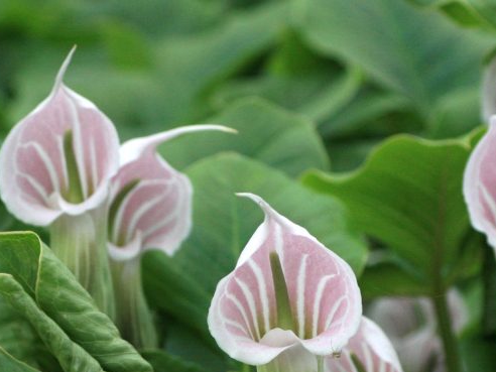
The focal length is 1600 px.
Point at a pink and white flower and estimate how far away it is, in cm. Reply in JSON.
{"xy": [286, 345], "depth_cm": 60.4}
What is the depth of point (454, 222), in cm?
81.5
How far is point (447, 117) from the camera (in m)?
0.938
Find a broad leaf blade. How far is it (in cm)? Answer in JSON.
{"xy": [411, 208], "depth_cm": 81.2}
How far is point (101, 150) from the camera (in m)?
0.675
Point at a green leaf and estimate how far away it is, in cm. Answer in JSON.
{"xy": [234, 231], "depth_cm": 78.8}
